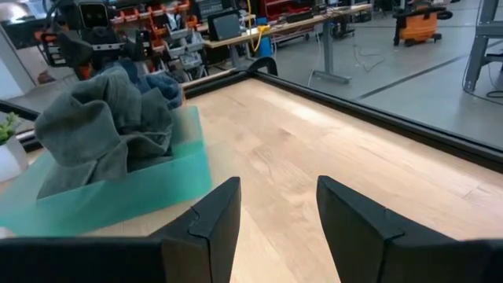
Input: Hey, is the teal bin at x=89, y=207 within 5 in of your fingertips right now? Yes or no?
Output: no
